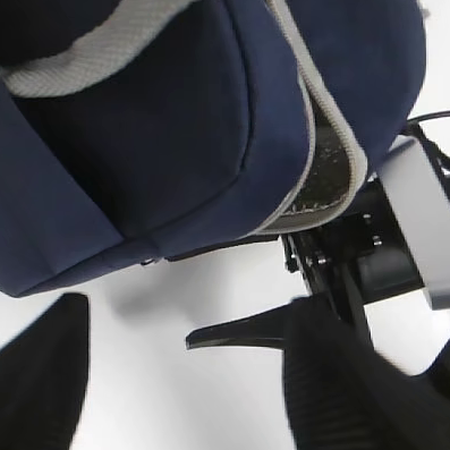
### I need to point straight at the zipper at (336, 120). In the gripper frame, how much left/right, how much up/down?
Move the gripper 6.0 centimeters to the right and 2.4 centimeters up.

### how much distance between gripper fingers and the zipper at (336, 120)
About 14.3 centimeters from the zipper at (336, 120).

